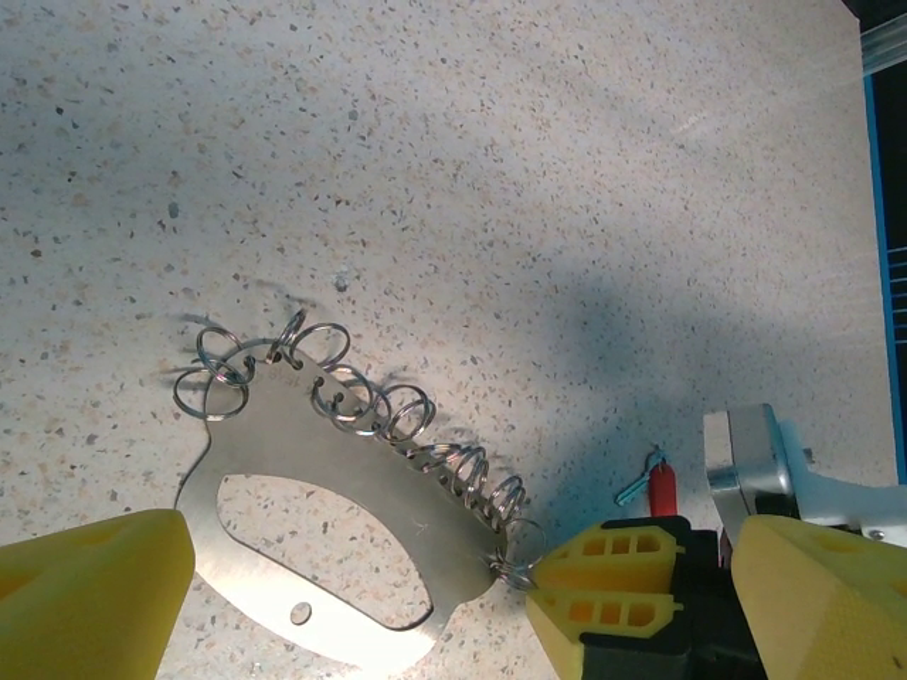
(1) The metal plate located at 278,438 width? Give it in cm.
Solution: 7.8 cm
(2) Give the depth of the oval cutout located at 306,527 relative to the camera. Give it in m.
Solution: 0.202 m
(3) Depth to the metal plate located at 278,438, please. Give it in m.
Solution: 0.198 m
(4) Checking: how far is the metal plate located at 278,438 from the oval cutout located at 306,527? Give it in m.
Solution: 0.035 m
